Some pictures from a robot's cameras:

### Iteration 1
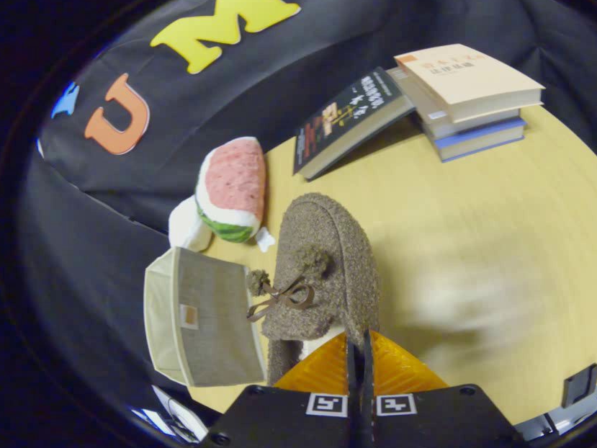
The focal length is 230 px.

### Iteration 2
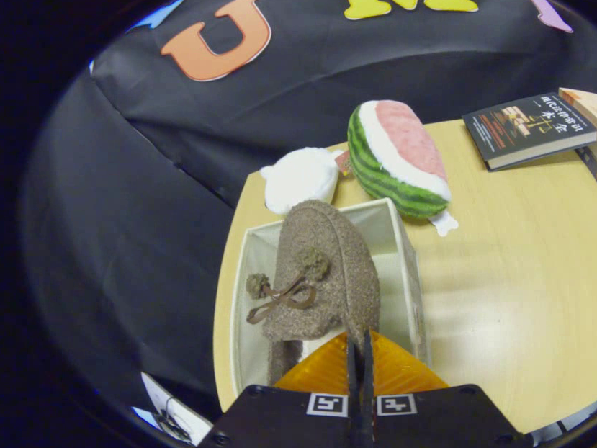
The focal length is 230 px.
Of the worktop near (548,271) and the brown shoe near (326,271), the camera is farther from the worktop.
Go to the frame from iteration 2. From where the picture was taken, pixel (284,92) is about 55.2cm away.
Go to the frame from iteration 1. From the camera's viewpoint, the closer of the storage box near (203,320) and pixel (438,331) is pixel (438,331).
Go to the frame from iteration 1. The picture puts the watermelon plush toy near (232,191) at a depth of 44.7cm.
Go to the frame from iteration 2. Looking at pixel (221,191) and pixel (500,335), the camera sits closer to pixel (500,335).
